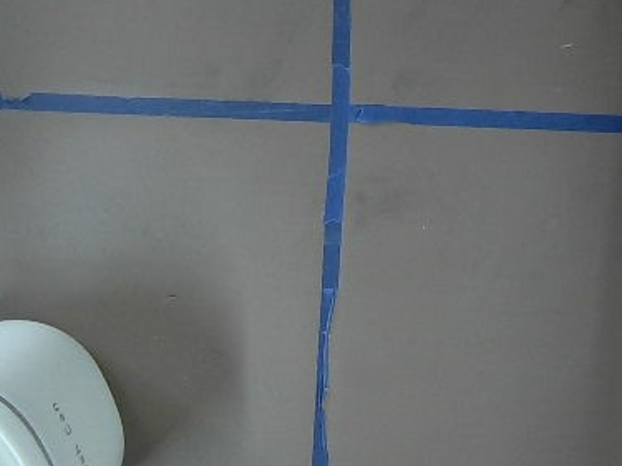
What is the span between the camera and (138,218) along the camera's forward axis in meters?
0.44

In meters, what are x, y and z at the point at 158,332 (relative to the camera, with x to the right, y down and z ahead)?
(-0.089, 0.058, 0.448)

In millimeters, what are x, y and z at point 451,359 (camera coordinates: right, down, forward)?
(83, 74, 451)

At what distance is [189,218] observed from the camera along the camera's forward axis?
0.44m

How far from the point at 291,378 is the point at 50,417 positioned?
5.79 inches

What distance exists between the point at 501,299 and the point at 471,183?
7.1cm

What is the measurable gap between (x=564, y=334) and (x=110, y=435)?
0.871 feet

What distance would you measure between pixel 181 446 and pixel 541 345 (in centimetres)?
22.2

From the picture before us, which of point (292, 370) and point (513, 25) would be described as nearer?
point (513, 25)

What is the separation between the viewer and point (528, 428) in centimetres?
45.8

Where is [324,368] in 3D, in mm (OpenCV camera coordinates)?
(8, 80, 452)

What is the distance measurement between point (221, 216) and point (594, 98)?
0.22 metres

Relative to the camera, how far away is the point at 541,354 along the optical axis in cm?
45.0

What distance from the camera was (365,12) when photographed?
0.42 meters

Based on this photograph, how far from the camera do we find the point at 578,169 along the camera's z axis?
17.00 inches

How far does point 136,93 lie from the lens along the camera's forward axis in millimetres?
425

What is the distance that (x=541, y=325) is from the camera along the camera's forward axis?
447mm

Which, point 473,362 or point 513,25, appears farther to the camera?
point 473,362

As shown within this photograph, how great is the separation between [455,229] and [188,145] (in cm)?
15.9

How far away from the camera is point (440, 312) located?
1.464 feet

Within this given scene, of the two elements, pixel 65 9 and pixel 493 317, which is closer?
pixel 65 9
